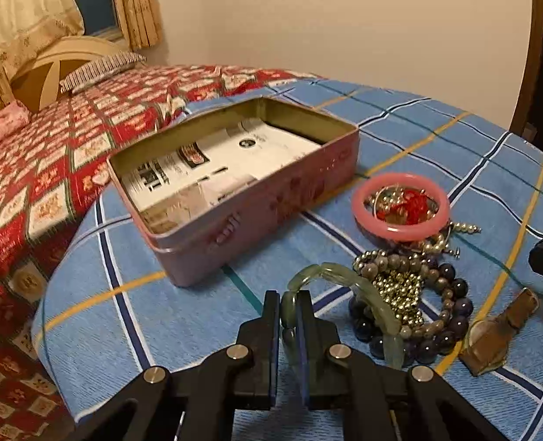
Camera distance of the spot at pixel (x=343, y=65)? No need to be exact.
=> 127 centimetres
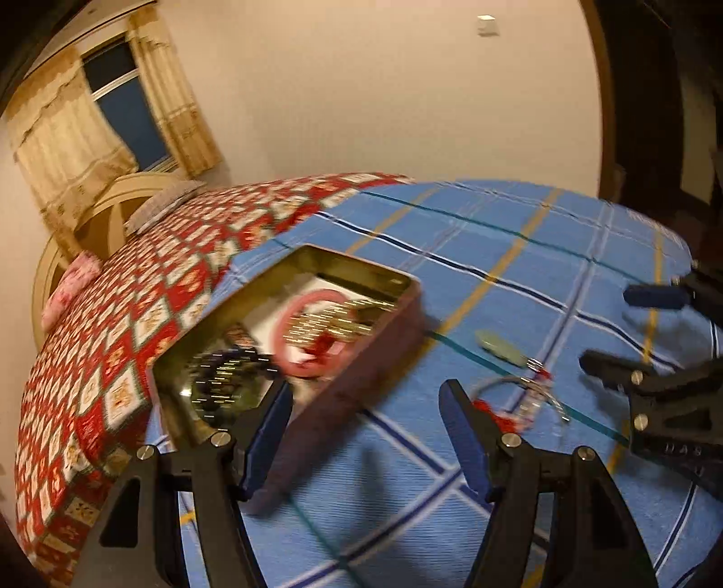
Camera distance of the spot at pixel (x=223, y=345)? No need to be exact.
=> 24 centimetres
